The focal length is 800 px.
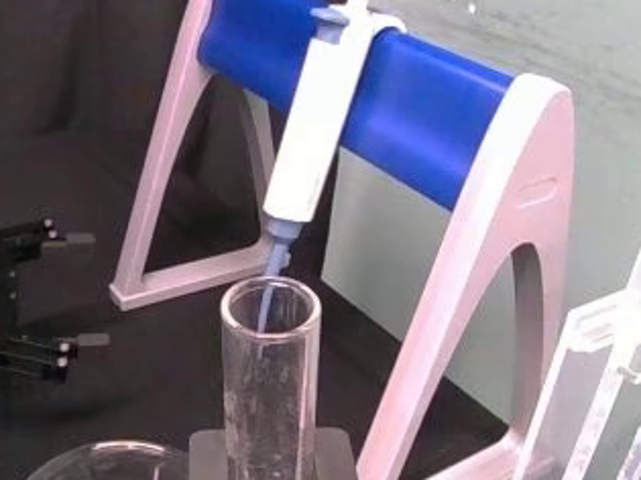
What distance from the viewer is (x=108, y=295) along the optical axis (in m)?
0.645

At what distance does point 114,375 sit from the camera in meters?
0.565

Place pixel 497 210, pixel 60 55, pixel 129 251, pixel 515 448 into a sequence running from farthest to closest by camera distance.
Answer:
pixel 60 55 → pixel 129 251 → pixel 515 448 → pixel 497 210

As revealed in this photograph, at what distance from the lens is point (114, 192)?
0.795 meters

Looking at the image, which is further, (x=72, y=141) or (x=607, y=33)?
(x=72, y=141)

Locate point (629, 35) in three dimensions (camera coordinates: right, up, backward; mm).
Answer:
(275, 185, -754)

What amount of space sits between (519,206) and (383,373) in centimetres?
26.3

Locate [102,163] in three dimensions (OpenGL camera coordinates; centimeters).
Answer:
(-23.6, 8.3, -84.3)

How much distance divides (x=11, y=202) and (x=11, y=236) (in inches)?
11.43

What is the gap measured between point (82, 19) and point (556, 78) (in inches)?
19.58

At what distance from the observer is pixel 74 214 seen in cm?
74.6

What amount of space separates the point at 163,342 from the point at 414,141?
0.925 feet

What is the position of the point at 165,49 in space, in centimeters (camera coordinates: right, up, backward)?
(-18.1, 22.3, -91.4)

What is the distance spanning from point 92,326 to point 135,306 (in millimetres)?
42

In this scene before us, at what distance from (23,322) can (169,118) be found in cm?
19.5

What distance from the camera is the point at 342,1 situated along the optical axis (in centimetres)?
93.0

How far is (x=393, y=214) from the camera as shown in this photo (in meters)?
1.058

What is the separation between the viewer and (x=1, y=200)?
2.465ft

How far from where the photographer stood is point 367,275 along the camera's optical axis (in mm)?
1133

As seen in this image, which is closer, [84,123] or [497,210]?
[497,210]

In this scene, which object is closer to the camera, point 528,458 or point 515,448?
point 528,458

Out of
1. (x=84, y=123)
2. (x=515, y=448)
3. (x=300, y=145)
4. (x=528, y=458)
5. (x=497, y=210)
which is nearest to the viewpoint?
(x=497, y=210)

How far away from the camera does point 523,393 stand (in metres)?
0.514
